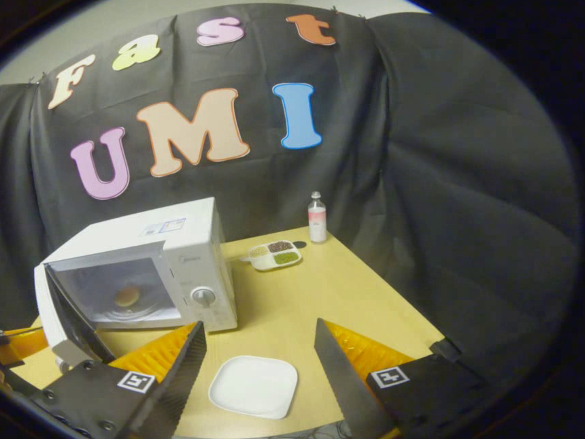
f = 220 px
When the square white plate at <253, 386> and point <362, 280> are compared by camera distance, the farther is point <362, 280>.
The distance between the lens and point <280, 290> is 0.503 m.
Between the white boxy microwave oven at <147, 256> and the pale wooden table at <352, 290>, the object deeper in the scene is the pale wooden table.
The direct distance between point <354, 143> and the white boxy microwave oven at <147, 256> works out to 0.773 m.
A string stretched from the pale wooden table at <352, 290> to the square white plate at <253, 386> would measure 0.324 m.
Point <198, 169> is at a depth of 0.661 m.
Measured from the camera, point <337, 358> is 0.092 m away.
